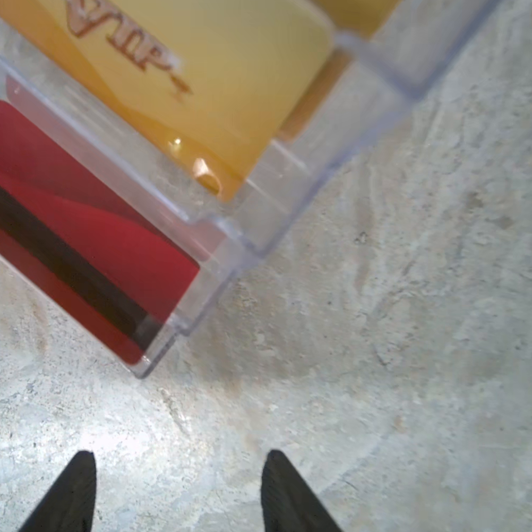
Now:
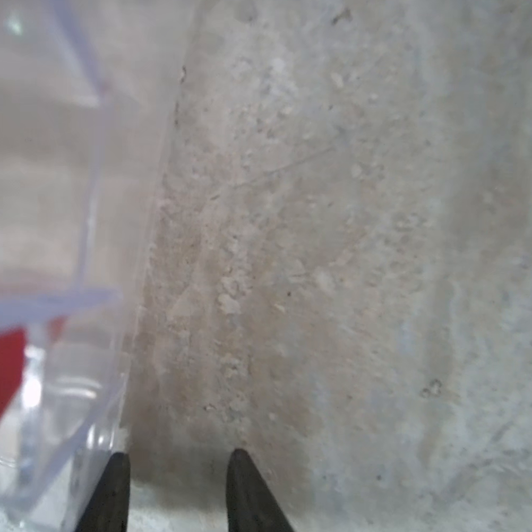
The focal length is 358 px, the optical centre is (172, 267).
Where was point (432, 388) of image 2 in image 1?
[361, 238]
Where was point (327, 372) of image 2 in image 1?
[293, 228]
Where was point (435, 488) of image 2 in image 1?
[367, 310]
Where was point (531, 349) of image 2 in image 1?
[422, 210]
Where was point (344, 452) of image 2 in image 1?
[306, 284]
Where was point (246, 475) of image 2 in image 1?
on the gripper
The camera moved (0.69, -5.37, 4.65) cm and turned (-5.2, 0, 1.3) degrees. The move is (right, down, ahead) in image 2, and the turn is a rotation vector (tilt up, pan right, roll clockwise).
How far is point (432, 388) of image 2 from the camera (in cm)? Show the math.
Match in image 1: (361, 238)
Lens distortion: small, but non-square pixels can throw off triangulation
Estimated depth ≈ 9.1 cm
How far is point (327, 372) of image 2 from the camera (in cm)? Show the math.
Match in image 1: (293, 228)
Lens distortion: small, but non-square pixels can throw off triangulation
Estimated depth ≈ 9.3 cm
